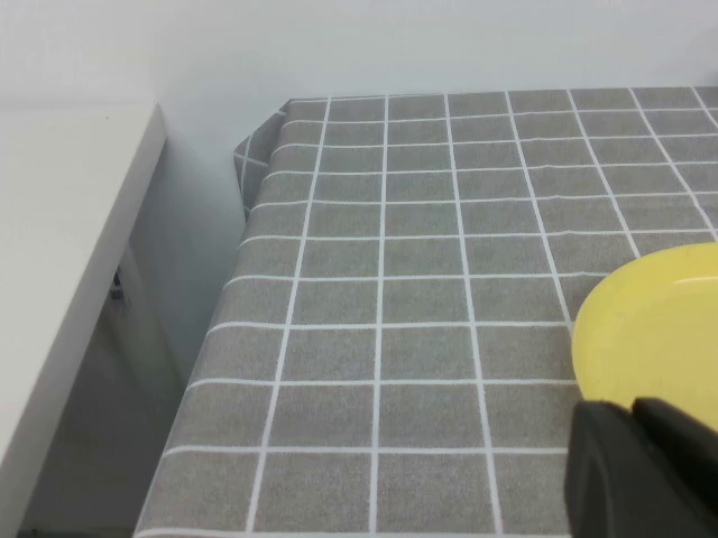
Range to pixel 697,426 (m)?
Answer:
Roughly 0.099 metres from the viewpoint.
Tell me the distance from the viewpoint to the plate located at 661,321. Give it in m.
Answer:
The camera is 0.348 metres from the plate located at 661,321.
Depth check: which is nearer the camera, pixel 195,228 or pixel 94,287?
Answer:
Pixel 94,287, by the look of it.
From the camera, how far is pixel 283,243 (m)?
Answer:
Estimated at 0.424 metres.
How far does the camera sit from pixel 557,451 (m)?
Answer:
Somewhere near 0.292 metres.
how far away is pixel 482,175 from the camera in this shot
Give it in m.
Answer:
Somewhere near 0.473 metres.
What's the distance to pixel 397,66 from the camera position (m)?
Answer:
Approximately 0.565 metres.
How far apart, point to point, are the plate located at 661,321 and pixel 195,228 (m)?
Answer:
Somewhere around 0.455 metres.
